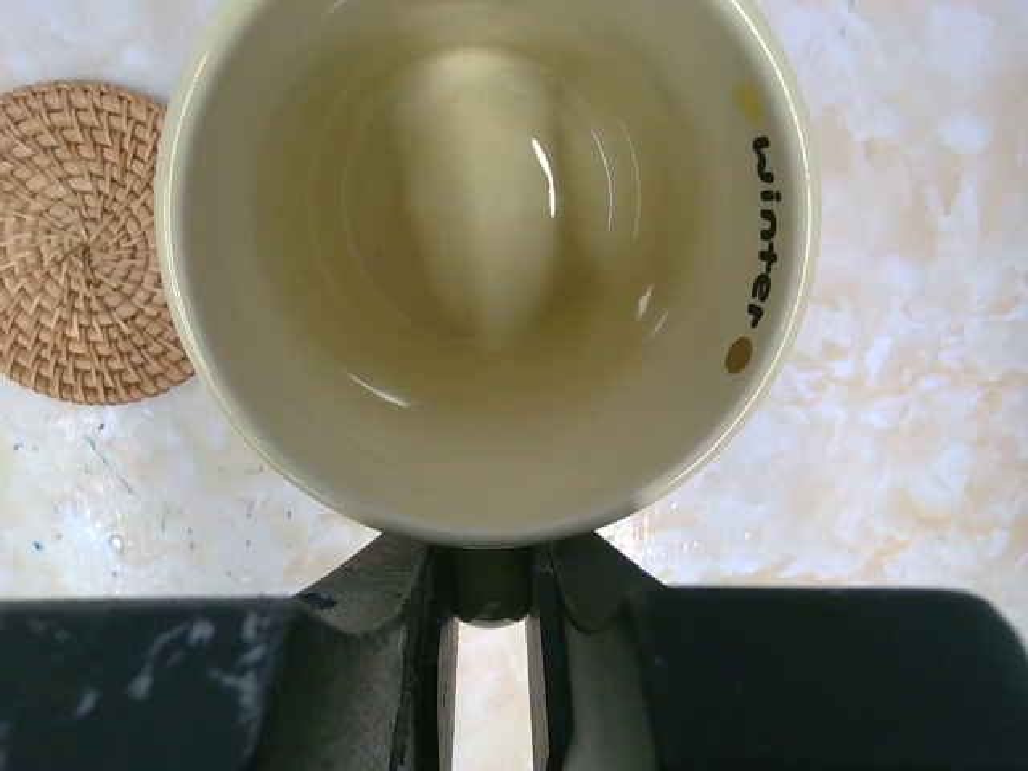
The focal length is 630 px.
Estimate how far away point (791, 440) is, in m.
0.227
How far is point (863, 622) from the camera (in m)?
0.033
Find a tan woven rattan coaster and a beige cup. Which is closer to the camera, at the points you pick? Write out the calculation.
Tan woven rattan coaster: pixel (87, 333), depth ≈ 20.0 cm
Beige cup: pixel (487, 248), depth ≈ 15.1 cm
Comparison: 15.1 < 20.0
Closer: beige cup
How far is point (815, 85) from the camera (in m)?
0.207
